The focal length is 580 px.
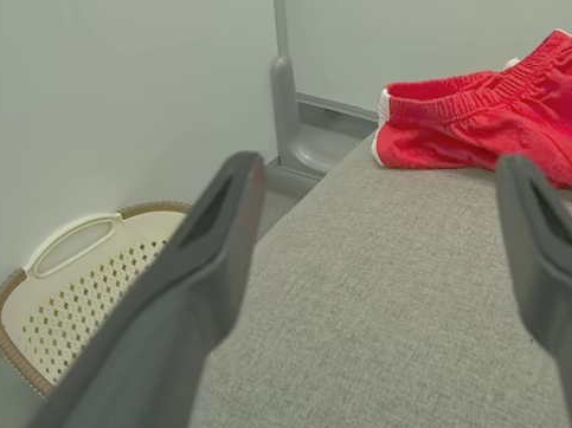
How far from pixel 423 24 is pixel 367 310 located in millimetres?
725

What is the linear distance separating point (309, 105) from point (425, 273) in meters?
0.86

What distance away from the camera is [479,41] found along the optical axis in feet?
2.80

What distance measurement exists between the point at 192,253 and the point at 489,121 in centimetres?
29.4

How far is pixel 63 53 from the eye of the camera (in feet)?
1.88

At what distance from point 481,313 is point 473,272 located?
2.7 centimetres

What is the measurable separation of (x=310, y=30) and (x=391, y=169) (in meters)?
0.70

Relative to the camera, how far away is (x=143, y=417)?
0.07m

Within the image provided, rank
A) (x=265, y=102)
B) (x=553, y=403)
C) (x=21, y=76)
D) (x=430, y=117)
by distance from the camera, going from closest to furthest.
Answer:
(x=553, y=403), (x=430, y=117), (x=21, y=76), (x=265, y=102)

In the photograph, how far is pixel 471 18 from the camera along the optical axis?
2.751ft

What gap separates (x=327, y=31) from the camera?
39.63 inches

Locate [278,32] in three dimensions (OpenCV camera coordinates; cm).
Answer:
(-0.9, -26.8, 83.2)

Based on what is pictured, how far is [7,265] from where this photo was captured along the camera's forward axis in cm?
61.7

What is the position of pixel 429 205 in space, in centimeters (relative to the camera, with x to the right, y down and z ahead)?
(8.8, -0.5, 34.4)

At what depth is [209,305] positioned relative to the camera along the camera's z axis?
8.5 cm

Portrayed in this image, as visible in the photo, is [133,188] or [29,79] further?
[133,188]

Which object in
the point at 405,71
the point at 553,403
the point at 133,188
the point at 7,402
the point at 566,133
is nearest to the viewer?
the point at 553,403

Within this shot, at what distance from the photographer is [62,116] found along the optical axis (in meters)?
0.60

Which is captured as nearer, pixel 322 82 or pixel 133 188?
pixel 133 188

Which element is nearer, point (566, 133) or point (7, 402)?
point (566, 133)

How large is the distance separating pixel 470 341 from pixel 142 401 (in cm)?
22.3

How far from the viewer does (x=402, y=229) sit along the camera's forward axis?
1.083 ft

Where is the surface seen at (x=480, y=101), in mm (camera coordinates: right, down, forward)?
(123, -71, 346)
